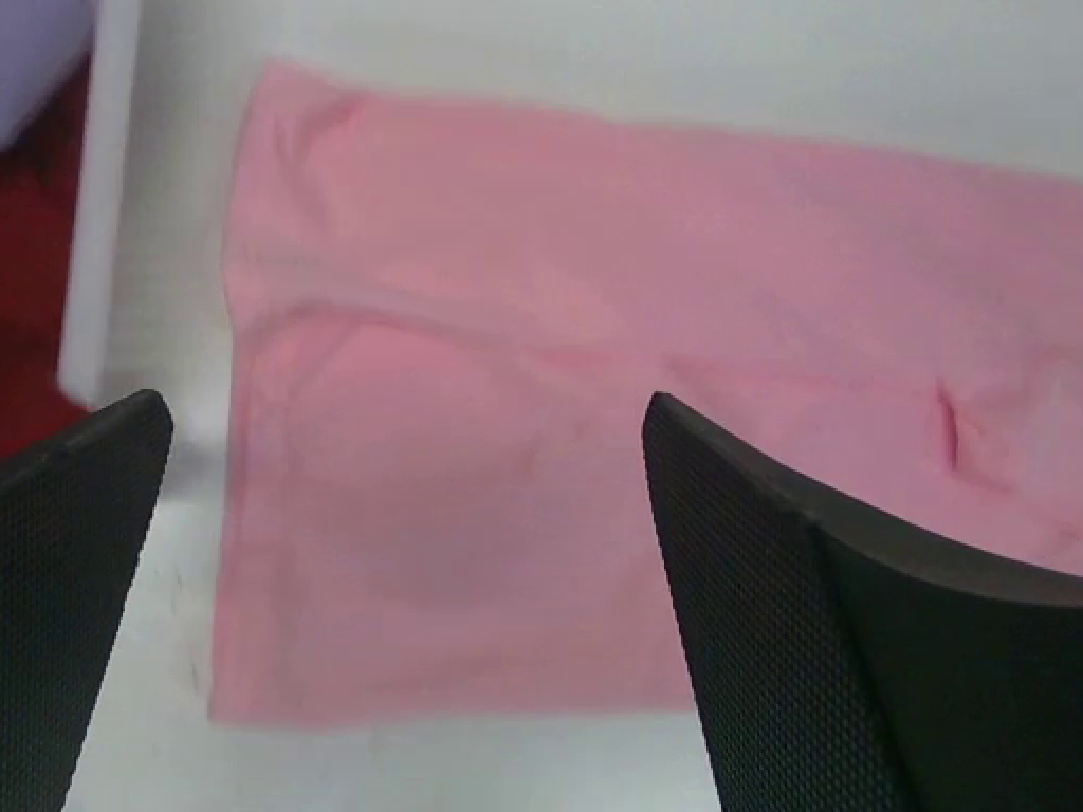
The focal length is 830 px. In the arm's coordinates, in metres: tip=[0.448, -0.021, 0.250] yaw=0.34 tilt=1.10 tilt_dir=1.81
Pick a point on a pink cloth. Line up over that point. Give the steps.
Pink cloth: pixel (468, 284)
Spot straight below the gripper: (323, 452)
Gap right in the picture ≈ 0.065 m
Gap up in the picture ≈ 0.079 m
Picture right, in the arm's axes = (cos(yaw), sin(yaw)) = (cos(0.34), sin(0.34)) = (0.943, 0.333)
Picture up, in the arm's axes = (-sin(yaw), cos(yaw)) = (-0.333, 0.943)
Move = gap right * picture right + gap up * picture up = 0.065 * (0.943, 0.333) + 0.079 * (-0.333, 0.943) = (0.035, 0.096) m
Goal = tip + move = (0.448, -0.021) + (0.035, 0.096) = (0.483, 0.075) m
Distance to move = sqrt(0.035^2 + 0.096^2) = 0.102 m
Lined up to begin with (within 0.02 m)? 0.102 >= 0.02, so no
